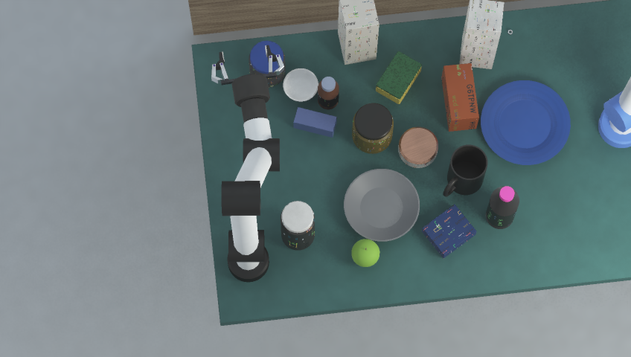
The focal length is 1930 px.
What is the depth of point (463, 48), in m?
4.15
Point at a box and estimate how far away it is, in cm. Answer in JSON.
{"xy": [481, 33], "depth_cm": 405.1}
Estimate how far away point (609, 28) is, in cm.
427.3
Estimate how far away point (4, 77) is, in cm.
512.4
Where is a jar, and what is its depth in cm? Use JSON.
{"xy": [298, 225], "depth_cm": 398.6}
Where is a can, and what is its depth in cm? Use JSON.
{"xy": [418, 147], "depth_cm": 415.2}
